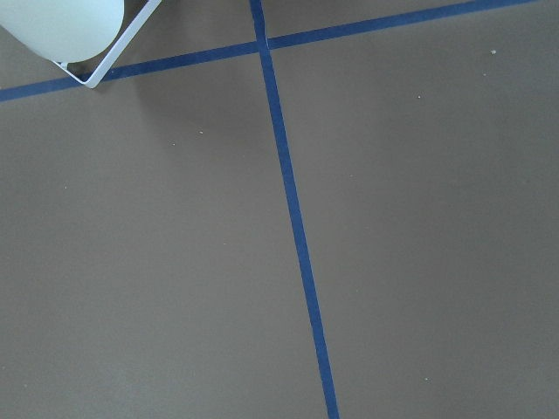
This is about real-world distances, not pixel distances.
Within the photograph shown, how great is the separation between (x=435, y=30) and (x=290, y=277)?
250mm

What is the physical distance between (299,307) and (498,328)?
18.1cm

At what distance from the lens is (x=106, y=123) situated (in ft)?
1.154

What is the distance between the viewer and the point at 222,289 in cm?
36.0

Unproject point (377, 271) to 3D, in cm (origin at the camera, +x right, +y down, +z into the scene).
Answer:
(8.7, 5.3, 36.1)

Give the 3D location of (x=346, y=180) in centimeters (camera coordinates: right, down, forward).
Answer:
(5.8, -2.8, 35.7)

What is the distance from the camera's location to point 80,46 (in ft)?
0.829

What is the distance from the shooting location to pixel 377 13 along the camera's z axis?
351 millimetres

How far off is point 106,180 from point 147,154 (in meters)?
0.042

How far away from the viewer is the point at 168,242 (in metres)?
0.357

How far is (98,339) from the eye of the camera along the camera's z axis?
0.360m

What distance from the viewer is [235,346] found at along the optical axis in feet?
1.187

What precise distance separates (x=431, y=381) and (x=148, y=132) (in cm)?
33.6

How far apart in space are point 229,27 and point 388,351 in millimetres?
317

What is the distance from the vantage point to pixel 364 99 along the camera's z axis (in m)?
0.355

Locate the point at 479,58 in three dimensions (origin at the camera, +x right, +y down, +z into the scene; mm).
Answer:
(175, -135, 354)

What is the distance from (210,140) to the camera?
354 mm

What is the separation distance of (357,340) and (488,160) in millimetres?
198
